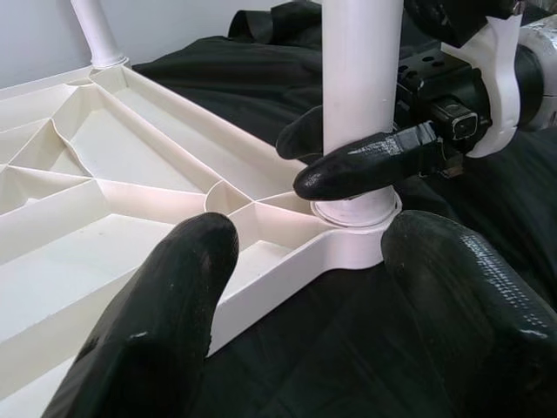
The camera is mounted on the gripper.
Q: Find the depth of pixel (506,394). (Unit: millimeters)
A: 60 mm
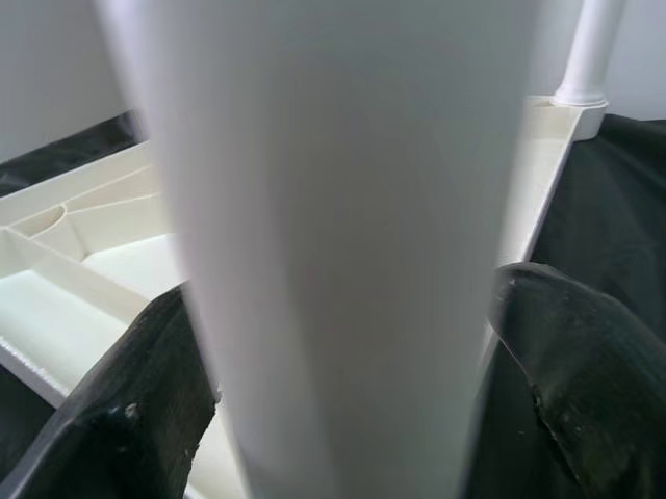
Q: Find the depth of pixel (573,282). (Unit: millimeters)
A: 81 mm
